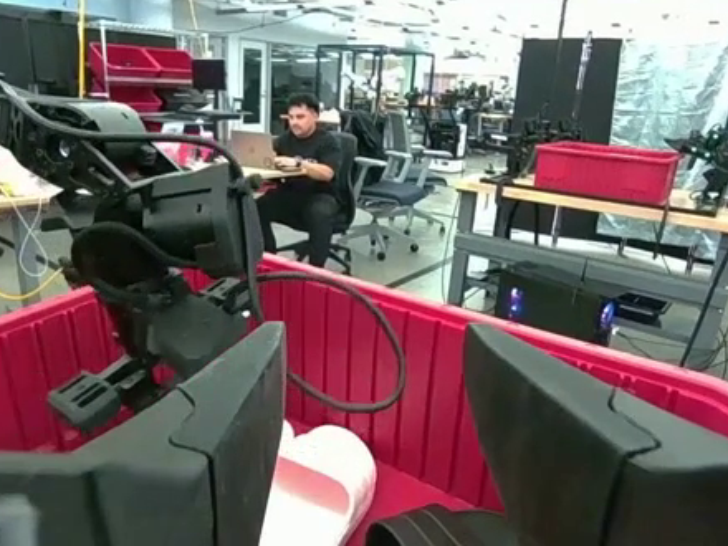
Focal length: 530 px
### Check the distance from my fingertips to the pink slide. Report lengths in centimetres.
43.2 centimeters

